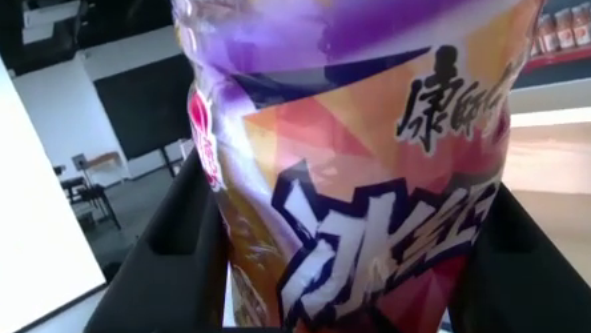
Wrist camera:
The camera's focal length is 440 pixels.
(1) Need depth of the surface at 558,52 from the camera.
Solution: 70.1 in.
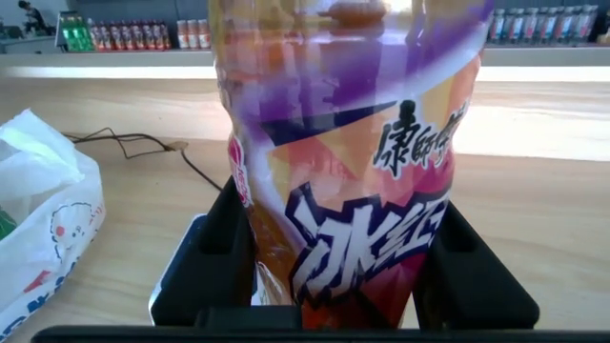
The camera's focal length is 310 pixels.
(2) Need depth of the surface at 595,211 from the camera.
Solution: 13.6 in.
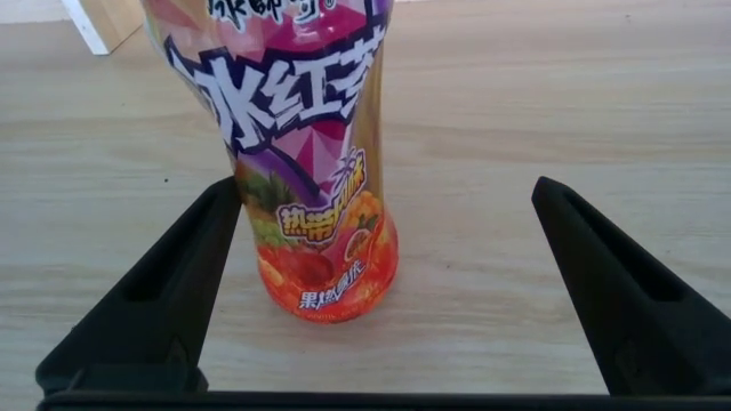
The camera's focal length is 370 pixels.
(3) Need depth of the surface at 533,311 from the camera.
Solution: 6.9 in.
